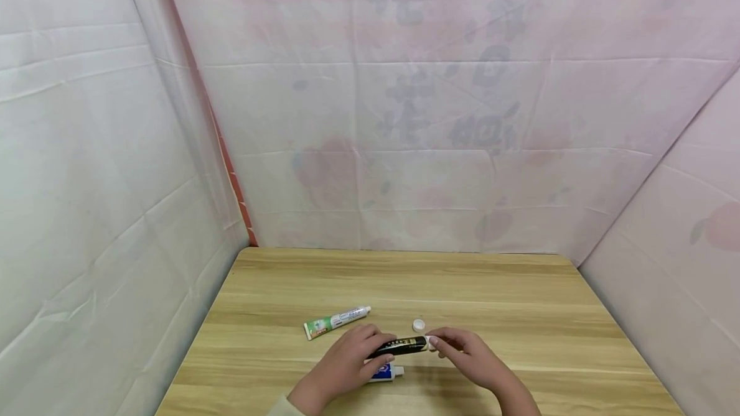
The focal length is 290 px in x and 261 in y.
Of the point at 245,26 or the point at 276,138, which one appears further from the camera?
the point at 276,138

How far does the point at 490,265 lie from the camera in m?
0.87

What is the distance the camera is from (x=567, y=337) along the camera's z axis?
68.0 cm

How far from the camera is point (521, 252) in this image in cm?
90.4

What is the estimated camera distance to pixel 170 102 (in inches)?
20.58

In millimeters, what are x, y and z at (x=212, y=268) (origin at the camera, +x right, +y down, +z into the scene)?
(-416, 179, 746)

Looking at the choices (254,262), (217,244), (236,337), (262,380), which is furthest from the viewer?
(254,262)

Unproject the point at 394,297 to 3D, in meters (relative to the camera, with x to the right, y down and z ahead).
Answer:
(0.062, 0.262, 0.764)

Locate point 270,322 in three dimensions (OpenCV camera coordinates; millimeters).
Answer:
(-240, 307, 688)

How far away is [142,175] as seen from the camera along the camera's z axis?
1.630 ft

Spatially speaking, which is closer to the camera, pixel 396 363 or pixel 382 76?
pixel 382 76

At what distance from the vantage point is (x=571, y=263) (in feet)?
2.86

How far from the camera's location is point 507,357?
0.64 m

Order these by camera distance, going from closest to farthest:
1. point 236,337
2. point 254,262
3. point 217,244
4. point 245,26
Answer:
point 245,26
point 236,337
point 217,244
point 254,262

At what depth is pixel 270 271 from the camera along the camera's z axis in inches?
32.33

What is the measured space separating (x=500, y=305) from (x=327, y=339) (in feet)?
1.45

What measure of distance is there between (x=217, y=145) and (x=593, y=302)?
40.36 inches

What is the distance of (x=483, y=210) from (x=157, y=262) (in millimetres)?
775

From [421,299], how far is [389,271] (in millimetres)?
123

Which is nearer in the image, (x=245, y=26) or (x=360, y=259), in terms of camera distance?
(x=245, y=26)

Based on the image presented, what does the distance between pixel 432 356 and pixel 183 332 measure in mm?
561

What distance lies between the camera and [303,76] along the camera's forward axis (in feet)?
1.77

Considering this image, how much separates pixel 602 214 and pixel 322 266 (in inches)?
29.48
